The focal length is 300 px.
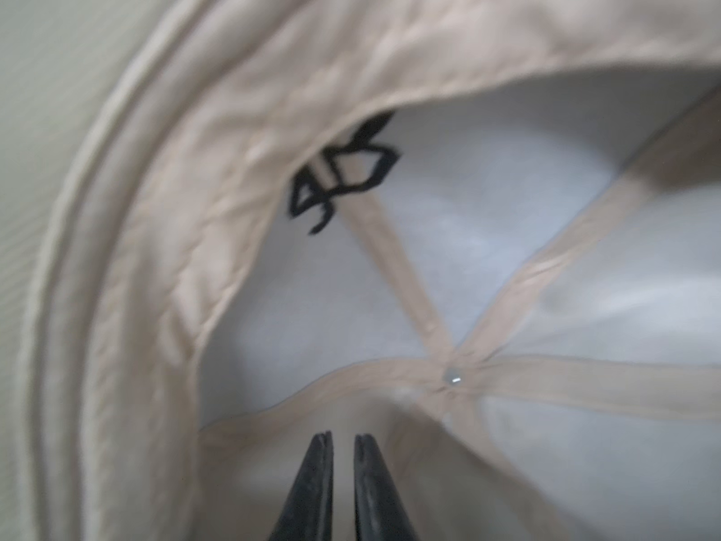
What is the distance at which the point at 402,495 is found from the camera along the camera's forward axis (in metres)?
0.15

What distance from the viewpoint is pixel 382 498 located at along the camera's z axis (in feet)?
0.22

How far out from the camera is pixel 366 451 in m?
0.08

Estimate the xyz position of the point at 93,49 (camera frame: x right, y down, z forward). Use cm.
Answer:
(-3.9, -3.0, 4.2)

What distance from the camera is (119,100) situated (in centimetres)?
4.0

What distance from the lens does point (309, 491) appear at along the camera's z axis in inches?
2.67

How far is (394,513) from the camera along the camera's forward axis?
0.206 ft

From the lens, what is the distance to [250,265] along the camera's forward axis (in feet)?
0.20

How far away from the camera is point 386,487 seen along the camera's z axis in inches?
2.76

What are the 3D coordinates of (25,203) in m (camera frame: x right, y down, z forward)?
(-0.054, -0.010, 0.045)

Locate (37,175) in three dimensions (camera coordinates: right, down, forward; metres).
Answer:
(-0.051, -0.014, 0.044)

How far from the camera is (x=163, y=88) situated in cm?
4.2
